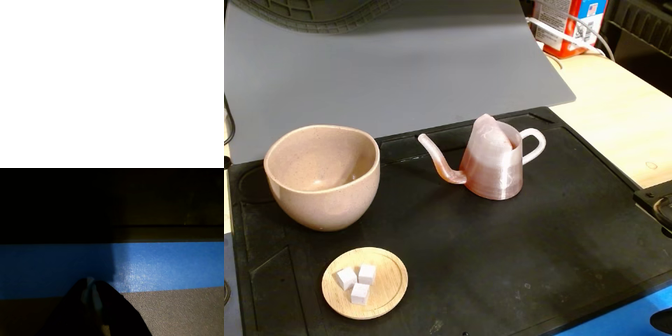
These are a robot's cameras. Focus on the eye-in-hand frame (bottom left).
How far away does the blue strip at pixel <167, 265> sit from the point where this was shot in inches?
4.6 inches
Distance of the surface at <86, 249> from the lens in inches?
4.3 inches
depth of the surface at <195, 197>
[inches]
4.3 inches
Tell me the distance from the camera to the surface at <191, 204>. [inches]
4.3 inches
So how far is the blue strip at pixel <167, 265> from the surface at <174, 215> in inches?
1.8 inches
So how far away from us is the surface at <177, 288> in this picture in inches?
4.8 inches
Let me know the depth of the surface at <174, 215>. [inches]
4.3 inches
